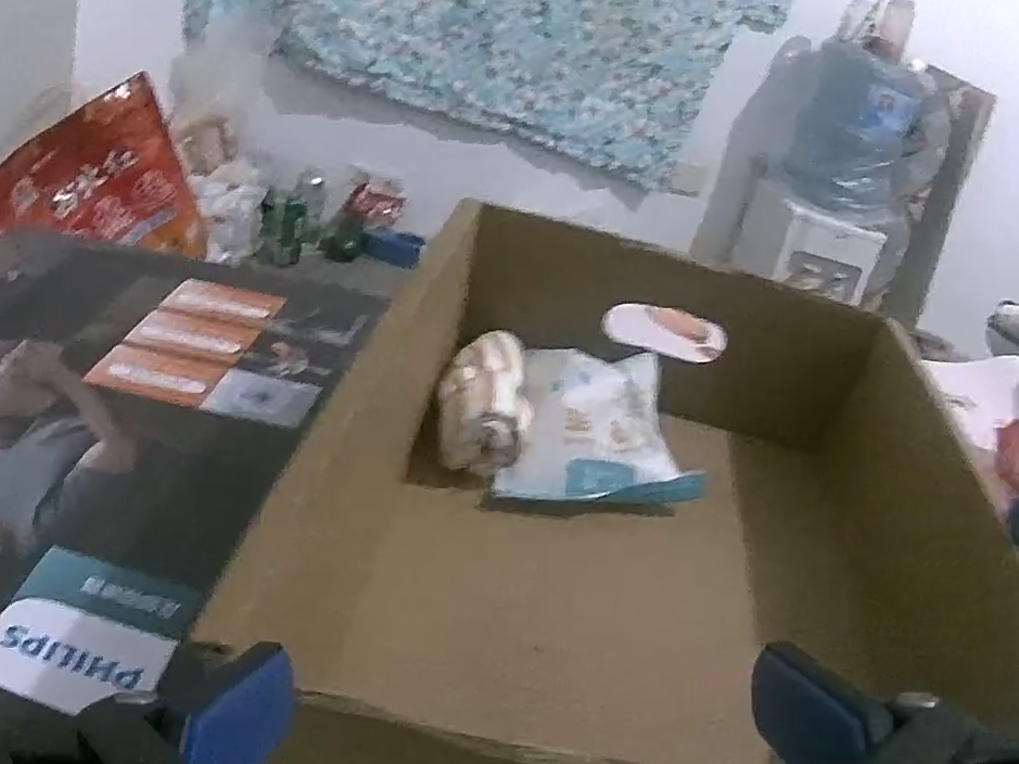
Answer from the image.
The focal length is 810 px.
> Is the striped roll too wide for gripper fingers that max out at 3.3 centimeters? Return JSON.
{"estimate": true}
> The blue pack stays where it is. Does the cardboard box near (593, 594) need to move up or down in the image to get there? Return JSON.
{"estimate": "up"}
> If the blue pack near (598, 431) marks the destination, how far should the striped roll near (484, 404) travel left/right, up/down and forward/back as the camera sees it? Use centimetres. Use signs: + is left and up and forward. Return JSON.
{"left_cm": -6.2, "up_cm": -1.2, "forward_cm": 4.2}
